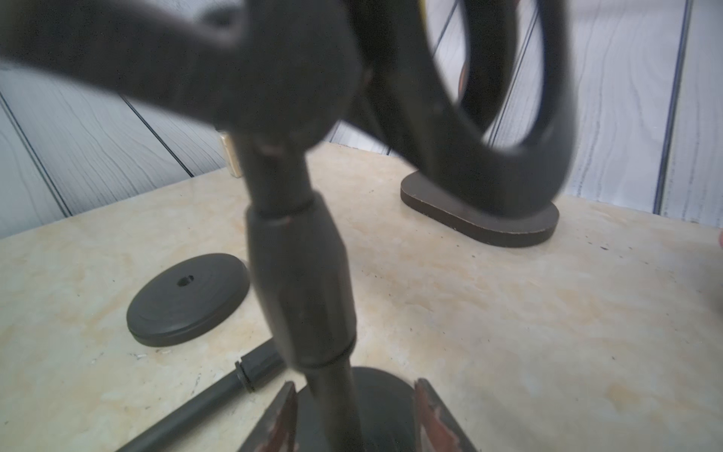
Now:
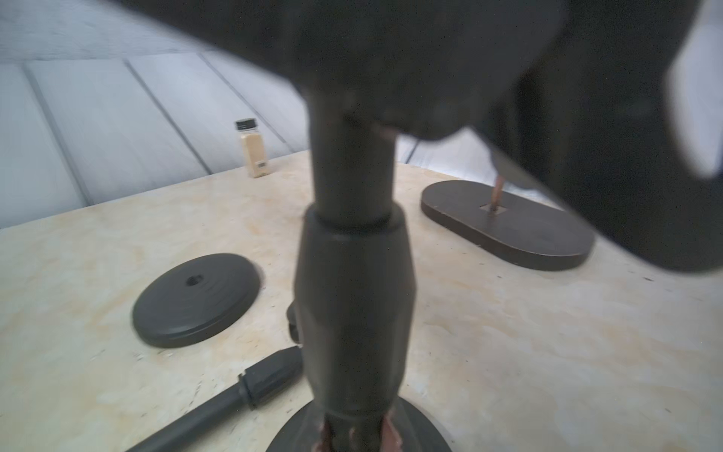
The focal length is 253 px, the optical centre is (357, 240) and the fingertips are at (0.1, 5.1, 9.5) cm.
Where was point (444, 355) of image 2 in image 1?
[423, 330]
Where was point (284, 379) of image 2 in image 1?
[278, 362]
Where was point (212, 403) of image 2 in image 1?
[212, 389]
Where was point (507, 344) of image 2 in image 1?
[479, 315]
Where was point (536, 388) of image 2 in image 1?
[503, 350]
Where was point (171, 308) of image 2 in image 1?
[165, 309]
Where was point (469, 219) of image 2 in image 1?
[445, 205]
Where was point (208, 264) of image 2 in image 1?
[198, 265]
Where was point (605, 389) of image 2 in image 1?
[563, 345]
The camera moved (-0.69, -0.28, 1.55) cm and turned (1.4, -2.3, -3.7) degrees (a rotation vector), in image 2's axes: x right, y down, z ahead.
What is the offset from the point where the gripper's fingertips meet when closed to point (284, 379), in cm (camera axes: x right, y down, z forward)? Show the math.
In image 1: (278, 362)
Lens distortion: small
Corrected for the turn = (278, 362) rotated by (-1.4, 2.3, 3.7) degrees = (280, 363)
Shift in y = 363 - 379 = -16 px
Pixels from centre = 363 - 240 = 123 px
Depth = (focal length * move down - pixels from centre * move ahead) / shift = (253 * (-0.28) - 123 * 1.55) / (-16) = (-70.84 - 190.65) / (-16) = -261.49 / (-16) = 16.3 cm
Right of the camera ~ -4.7 cm
Down from the camera ~ 8.3 cm
Offset = (right, down, depth) - fingertips = (-4.7, 8.3, 16.3) - (0.1, 5.1, 9.5) = (-4.8, 3.2, 6.8) cm
Is that point where the fingertips would close? no
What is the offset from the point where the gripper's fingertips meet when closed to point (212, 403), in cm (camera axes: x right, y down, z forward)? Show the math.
In image 1: (212, 389)
Lens distortion: small
Corrected for the turn = (212, 389) rotated by (-1.4, 2.3, 3.7) degrees = (214, 385)
Shift in y = 385 - 403 = -18 px
Pixels from centre = 385 - 240 = 145 px
Depth = (focal length * move down - pixels from centre * move ahead) / shift = (253 * (-0.28) - 145 * 1.55) / (-18) = (-70.84 - 224.75) / (-18) = -295.59 / (-18) = 16.4 cm
Right of the camera ~ -9.4 cm
Down from the camera ~ 9.8 cm
Offset = (right, down, depth) - fingertips = (-9.4, 9.8, 16.4) - (0.1, 5.1, 9.5) = (-9.5, 4.7, 6.9) cm
Is that point where the fingertips would close? no
